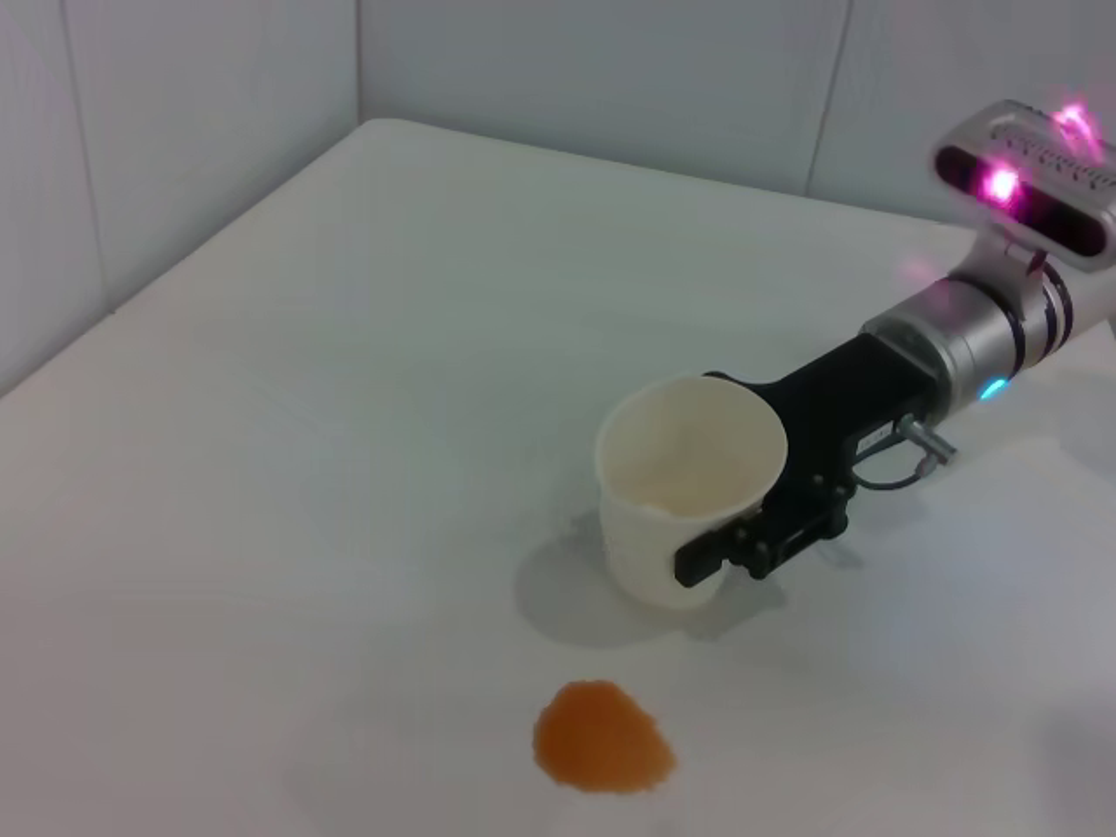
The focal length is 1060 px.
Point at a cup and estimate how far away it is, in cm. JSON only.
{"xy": [689, 490], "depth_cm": 45.4}
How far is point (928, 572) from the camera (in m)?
0.501
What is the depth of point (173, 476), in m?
0.487
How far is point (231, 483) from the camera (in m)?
0.487
